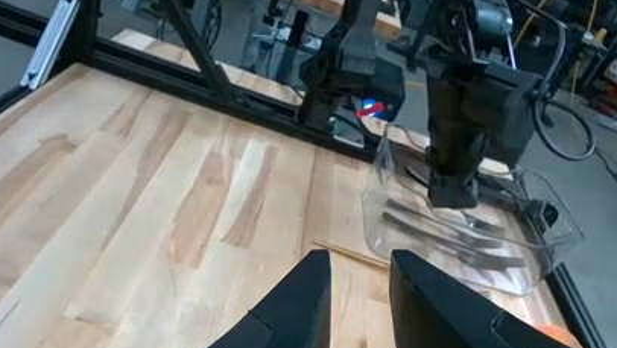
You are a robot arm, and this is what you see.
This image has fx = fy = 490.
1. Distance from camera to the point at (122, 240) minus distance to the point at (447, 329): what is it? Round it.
Approx. 41 centimeters
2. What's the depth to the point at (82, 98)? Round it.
Approx. 68 centimeters
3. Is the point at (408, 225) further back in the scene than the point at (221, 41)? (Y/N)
N
